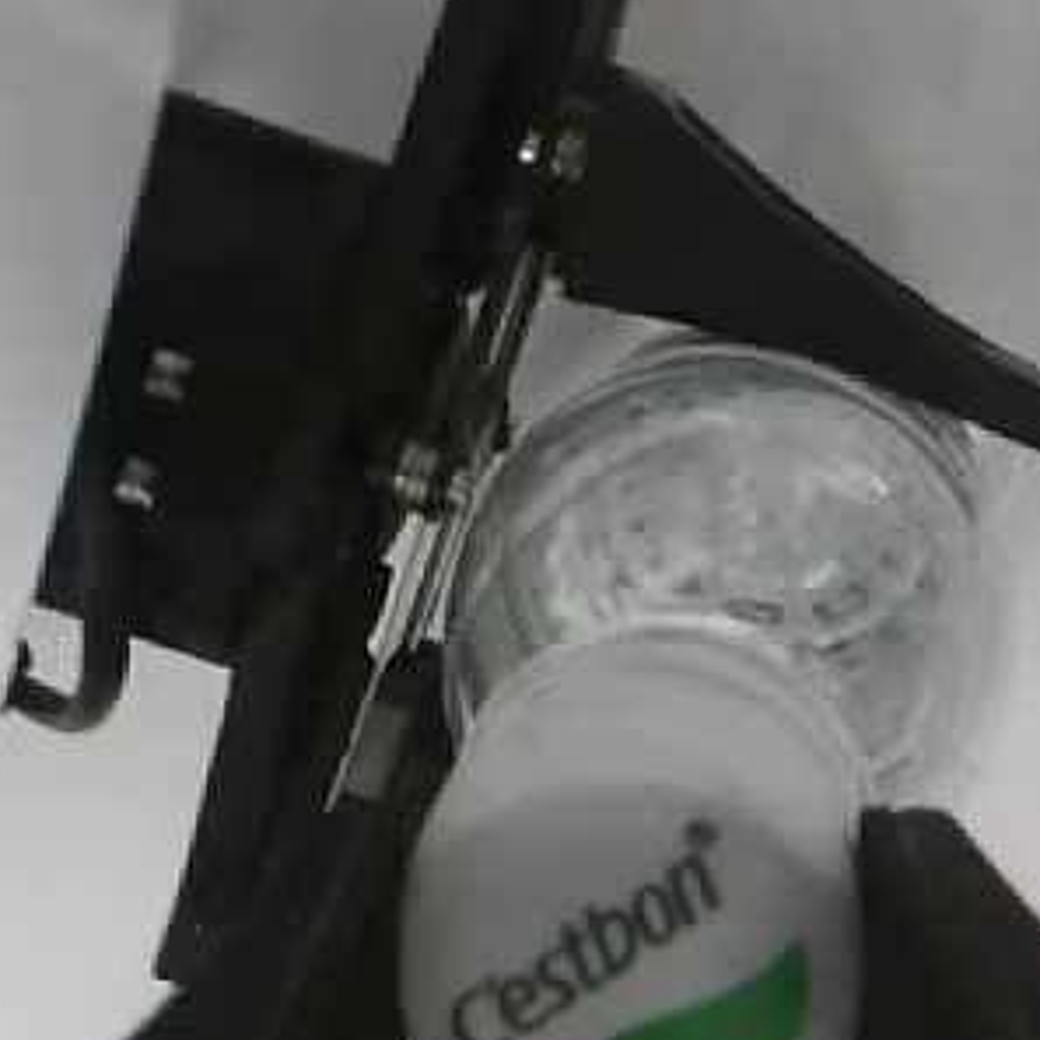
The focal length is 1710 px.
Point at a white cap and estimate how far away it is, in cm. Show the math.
Pixel: (632, 933)
Opposite edges: (408, 899), (856, 906)
Apparent span = sqrt((856 - 408)**2 + (906 - 899)**2) = 448 px
True span ~ 2.8 cm
Distance = focal length * true span / apparent span = 1710 * 2.8 / 448 = 10.7 cm
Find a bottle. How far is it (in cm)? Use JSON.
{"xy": [600, 873], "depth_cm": 10.7}
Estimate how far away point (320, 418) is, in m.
0.179
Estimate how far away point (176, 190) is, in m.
0.181
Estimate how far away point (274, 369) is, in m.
0.178
